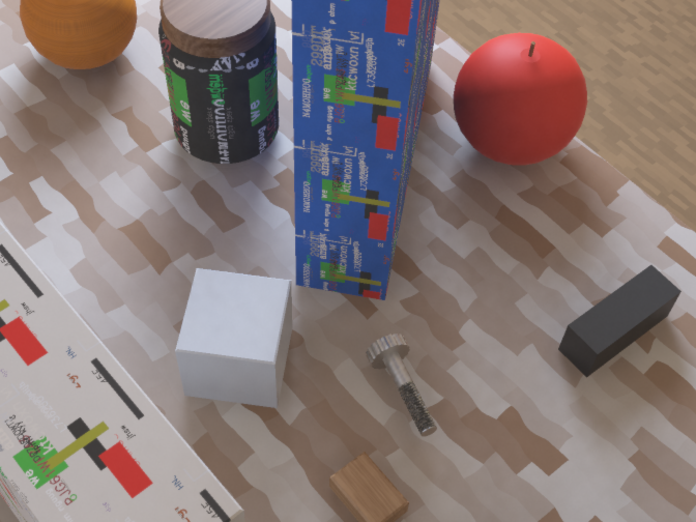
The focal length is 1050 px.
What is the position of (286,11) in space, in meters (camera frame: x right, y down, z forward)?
(-0.045, -0.180, 0.757)

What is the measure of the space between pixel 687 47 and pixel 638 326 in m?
1.183

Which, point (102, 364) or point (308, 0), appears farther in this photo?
point (308, 0)

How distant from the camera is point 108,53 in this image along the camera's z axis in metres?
0.690

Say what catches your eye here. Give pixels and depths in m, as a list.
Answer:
- jar [221,76]: 0.603 m
- block [368,491]: 0.539 m

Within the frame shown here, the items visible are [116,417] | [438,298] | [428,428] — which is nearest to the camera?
[116,417]

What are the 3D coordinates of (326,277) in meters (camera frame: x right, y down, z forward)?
(-0.012, 0.009, 0.611)

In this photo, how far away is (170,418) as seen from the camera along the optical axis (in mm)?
574

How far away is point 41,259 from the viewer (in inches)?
24.80

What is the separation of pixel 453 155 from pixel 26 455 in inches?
15.81

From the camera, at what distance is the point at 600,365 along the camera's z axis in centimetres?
59.6

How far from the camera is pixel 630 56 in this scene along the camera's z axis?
5.366ft

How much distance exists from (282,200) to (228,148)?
0.047 metres

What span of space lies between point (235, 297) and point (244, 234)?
0.095 metres

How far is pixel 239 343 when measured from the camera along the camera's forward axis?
1.779 feet

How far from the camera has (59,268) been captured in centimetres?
62.7

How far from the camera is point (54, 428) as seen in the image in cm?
35.7

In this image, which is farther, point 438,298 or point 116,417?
point 438,298
